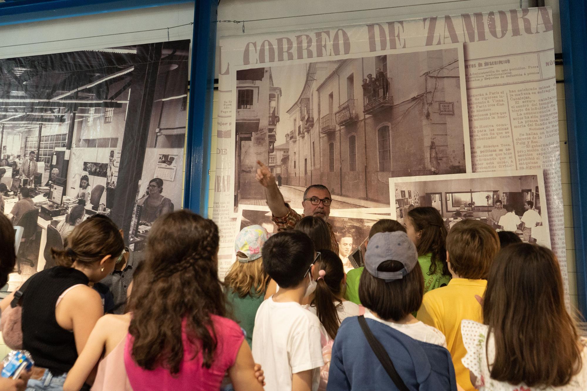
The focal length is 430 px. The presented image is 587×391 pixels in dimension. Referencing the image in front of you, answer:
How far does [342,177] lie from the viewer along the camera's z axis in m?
3.79

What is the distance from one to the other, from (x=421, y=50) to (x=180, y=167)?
2394 mm

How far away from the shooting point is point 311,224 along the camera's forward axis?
2.25 meters

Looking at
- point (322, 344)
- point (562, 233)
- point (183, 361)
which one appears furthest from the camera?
point (562, 233)

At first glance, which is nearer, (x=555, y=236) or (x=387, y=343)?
(x=387, y=343)

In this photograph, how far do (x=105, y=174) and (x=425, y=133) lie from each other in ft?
10.0

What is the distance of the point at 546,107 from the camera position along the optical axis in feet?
11.1

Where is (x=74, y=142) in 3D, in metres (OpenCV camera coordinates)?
(-2.25, -0.55, 4.37)

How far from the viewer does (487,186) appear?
342 cm

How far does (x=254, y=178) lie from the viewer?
12.9 feet

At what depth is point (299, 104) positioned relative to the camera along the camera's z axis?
3936 mm

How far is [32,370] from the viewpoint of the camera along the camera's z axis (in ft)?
4.75

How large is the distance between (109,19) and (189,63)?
1.23 m

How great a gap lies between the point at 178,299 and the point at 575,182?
3.37 metres

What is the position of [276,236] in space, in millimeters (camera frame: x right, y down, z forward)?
(-67, 161, 1669)

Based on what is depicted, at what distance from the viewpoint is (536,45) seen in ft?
11.2

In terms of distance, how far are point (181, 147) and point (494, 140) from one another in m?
2.74

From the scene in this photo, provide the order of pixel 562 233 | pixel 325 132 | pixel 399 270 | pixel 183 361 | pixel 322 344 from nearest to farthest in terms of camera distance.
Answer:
pixel 183 361 → pixel 399 270 → pixel 322 344 → pixel 562 233 → pixel 325 132

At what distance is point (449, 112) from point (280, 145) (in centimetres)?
151

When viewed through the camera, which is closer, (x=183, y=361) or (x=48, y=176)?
(x=183, y=361)

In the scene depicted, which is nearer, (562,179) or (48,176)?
(562,179)

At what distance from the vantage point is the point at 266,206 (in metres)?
3.91

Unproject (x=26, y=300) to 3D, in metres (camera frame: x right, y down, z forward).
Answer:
(-0.97, 0.38, 1.54)
